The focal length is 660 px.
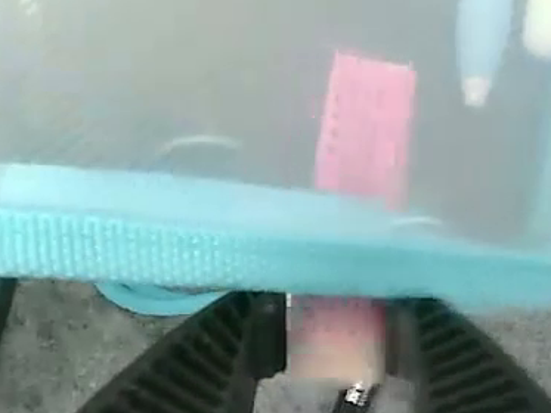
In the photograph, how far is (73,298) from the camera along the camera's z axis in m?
0.213

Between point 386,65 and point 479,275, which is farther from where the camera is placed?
point 386,65

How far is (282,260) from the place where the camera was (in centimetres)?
12.2

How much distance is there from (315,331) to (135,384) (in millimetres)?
35

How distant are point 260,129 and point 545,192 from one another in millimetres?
76

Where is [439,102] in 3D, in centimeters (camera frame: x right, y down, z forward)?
(4.3, -2.7, 17.0)

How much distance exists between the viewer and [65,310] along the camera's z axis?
0.704 ft

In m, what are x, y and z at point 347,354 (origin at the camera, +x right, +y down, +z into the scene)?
(0.013, 0.026, 0.118)

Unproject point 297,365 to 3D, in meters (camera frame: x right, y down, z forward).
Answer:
(0.004, 0.029, 0.121)

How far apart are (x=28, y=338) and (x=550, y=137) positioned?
0.167 m

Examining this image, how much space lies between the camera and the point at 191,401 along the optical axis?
0.095 m

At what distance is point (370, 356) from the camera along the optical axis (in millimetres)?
118

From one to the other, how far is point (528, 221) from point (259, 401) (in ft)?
0.343

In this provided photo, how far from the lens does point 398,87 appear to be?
16.9 centimetres

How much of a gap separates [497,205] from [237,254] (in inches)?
3.20

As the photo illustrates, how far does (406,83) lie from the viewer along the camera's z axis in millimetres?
169

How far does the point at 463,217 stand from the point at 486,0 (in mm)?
57

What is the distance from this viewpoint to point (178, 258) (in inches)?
4.82

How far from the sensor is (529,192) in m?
0.169

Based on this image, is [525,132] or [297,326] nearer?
[297,326]

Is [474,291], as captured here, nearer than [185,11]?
Yes
